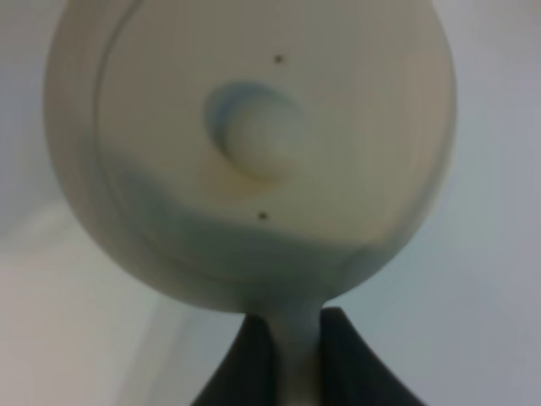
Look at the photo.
In this picture, how far from the camera is pixel (323, 392), in millimeters? Number only. Answer: 107
Let me know the depth of pixel (422, 393). In millimeters, please. Number only. Answer: 278
What's the range from the camera to pixel (10, 46), in millimeters? Number only. Answer: 158
Less than 100 mm between the lens and pixel (3, 134)? Write 1 for yes and 0 for no. Answer: 0
Can you tell if pixel (366, 388) is more than 50 mm away from the camera? Write 1 for yes and 0 for no. Answer: 1
what is distance of pixel (14, 35) to the camera
In millimeters, please. Number only. Answer: 157
How far does pixel (14, 35) sit from pixel (323, 392), in millimeters? Number only. Answer: 135
